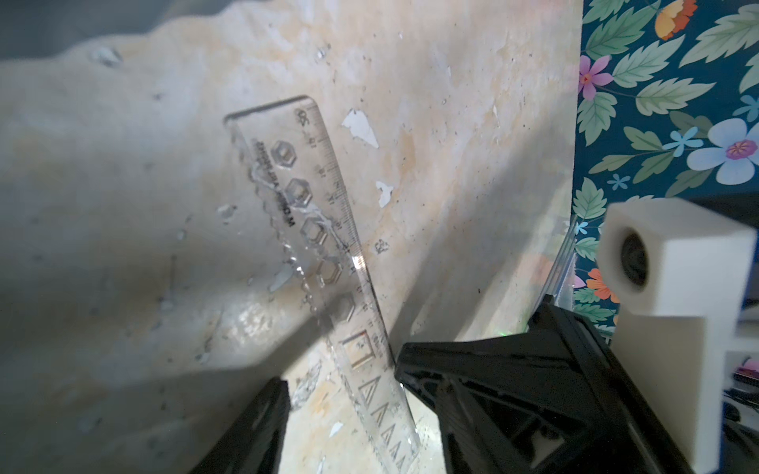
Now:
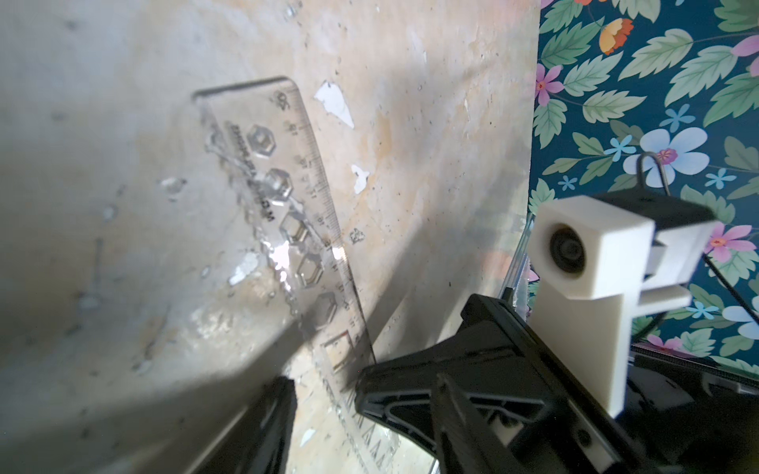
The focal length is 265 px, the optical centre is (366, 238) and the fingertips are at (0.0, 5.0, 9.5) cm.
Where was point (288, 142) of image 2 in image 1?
[308, 153]
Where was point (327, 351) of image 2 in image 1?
[345, 349]
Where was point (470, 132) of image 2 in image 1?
[500, 138]
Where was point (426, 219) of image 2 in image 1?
[452, 227]
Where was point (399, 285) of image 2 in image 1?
[424, 292]
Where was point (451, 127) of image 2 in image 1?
[479, 135]
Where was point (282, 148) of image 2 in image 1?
[302, 160]
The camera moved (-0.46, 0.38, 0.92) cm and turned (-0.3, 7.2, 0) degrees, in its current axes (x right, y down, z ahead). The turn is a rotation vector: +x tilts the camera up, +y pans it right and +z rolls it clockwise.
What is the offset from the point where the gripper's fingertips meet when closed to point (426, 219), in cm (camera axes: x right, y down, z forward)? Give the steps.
In image 1: (452, 227)
Lens distortion: small
Without the rotation = (452, 227) rotated by (0.3, -7.2, 0) degrees = (416, 226)
Shift in x = 416 - 426 = -10 px
Pixels from centre = 416 - 366 = 50 px
Depth = (focal length * move right - pixels from centre * move ahead) / shift = (265 * (-0.46) - 50 * 0.92) / (-10) = (-121.9 - 46) / (-10) = -167.9 / (-10) = 16.8 cm
Right of the camera = (x - centre x) * depth / focal length = (426 - 366) * 16.8 / 265 = 3.8 cm
Down from the camera = (y - centre y) * depth / focal length = (219 - 238) * 16.8 / 265 = -1.2 cm
From the fingertips = (right, down, depth) - fingertips = (3.8, -1.2, 16.8) - (0.0, 5.0, 9.5) = (3.8, -6.2, 7.3) cm
Would closing now pinch that exact spot? no
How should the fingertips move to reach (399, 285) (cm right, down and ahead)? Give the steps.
In image 1: (424, 292)
Lens distortion: small
Without the rotation = (424, 292) rotated by (0.3, -7.2, 0) degrees = (390, 290)
Shift in x = 390 - 399 = -9 px, too small to triangulate
Depth ≈ 14.3 cm
Right of the camera = (x - centre x) * depth / focal length = (399 - 366) * 14.3 / 265 = 1.8 cm
Down from the camera = (y - centre y) * depth / focal length = (285 - 238) * 14.3 / 265 = 2.5 cm
From the fingertips = (right, down, depth) - fingertips = (1.8, 2.5, 14.3) - (0.0, 5.0, 9.5) = (1.8, -2.5, 4.8) cm
Would closing now pinch that exact spot? no
